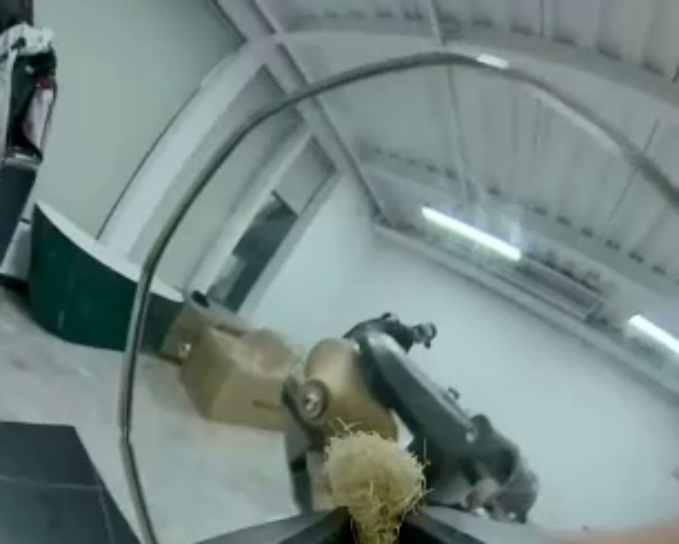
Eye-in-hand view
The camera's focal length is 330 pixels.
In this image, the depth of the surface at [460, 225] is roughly 3.59 m.
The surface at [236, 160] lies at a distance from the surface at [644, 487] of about 5.82 m.
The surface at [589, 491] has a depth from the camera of 2.79 m.
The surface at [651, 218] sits 1.97 m from the camera.
